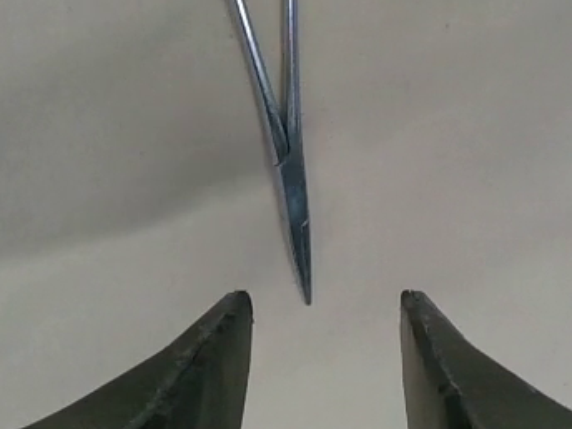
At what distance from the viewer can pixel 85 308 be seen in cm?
18.5

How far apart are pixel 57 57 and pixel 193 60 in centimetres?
2.9

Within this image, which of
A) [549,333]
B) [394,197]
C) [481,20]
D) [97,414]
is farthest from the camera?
[549,333]

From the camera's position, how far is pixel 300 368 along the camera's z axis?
22.7 cm

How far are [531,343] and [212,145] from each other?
0.172 meters

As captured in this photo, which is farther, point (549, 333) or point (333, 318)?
point (549, 333)

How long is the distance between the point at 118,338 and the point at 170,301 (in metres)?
0.018

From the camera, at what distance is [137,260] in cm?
18.1

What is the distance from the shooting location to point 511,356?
0.266 m

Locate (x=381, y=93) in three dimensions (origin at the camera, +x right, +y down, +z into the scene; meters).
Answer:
(0.026, -0.033, 0.174)

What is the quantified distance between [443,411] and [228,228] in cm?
11.0

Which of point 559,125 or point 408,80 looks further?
point 559,125

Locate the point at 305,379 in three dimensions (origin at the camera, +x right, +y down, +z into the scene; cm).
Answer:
(0.7, 5.8, 23.2)

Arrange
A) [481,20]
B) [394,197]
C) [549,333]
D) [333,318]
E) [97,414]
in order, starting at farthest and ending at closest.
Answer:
1. [549,333]
2. [333,318]
3. [394,197]
4. [481,20]
5. [97,414]

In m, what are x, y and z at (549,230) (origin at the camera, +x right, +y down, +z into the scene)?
(0.096, 0.006, 0.228)

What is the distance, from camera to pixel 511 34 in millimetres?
175

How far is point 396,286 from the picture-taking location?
0.219 m

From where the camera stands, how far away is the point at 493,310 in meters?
0.244

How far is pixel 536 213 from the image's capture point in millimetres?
221

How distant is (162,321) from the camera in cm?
19.6

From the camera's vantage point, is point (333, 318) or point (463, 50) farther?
point (333, 318)

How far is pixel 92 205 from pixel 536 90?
131 millimetres

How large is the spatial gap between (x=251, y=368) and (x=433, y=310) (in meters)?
0.104
